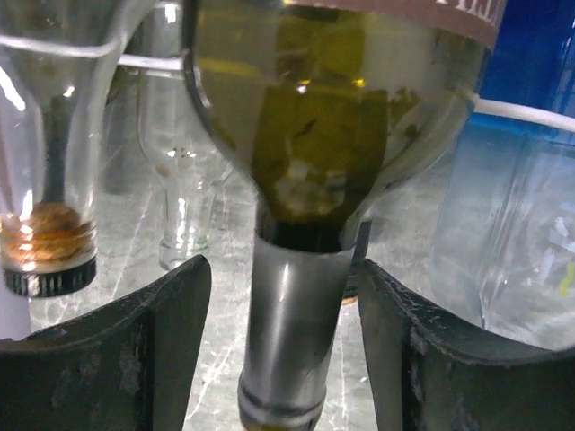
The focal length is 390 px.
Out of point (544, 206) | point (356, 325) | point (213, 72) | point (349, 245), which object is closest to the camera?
point (213, 72)

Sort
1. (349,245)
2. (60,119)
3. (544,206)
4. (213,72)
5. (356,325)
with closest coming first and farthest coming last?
(213,72) → (349,245) → (60,119) → (544,206) → (356,325)

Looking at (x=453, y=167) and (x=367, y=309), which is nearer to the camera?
(x=367, y=309)

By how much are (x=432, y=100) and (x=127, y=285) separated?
0.297 meters

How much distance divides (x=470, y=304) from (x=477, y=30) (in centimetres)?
19.9

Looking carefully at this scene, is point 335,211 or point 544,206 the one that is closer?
point 335,211

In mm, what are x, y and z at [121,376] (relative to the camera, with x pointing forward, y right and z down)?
(76, -32, 32)

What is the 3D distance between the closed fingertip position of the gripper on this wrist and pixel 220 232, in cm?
13.7

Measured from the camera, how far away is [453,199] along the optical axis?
22.5 centimetres

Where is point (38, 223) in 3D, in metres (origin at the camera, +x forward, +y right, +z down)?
(0.128, -0.081, 0.003)

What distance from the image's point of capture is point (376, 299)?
0.103 metres

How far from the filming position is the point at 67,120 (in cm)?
12.7

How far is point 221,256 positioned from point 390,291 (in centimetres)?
19.4

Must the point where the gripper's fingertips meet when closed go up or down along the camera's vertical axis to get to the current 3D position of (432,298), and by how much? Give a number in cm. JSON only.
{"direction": "down", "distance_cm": 3.4}

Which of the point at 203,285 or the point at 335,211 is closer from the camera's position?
the point at 335,211

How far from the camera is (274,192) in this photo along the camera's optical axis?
0.093 meters

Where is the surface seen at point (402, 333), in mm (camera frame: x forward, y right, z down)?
(79, 24, 24)

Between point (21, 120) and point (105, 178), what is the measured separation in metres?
0.188

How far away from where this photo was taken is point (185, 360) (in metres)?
0.116

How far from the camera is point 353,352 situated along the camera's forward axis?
0.265m

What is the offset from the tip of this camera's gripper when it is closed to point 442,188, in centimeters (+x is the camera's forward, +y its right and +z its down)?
(7.6, 9.3, -3.5)

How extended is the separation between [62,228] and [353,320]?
0.618ft

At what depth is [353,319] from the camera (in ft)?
0.853

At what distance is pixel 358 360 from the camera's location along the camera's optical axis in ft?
0.870

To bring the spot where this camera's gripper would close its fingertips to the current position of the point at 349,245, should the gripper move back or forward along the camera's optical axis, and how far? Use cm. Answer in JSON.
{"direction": "back", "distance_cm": 4.4}

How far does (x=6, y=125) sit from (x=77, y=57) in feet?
0.099

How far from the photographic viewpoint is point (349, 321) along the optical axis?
10.28 inches
